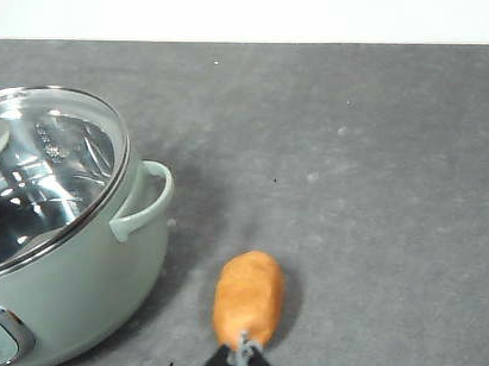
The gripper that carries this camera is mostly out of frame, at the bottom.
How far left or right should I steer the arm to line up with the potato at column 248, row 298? 0.2 inches to the right
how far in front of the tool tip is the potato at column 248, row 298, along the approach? Approx. 10.4 inches
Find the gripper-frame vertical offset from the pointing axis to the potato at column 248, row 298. 4.5 inches down
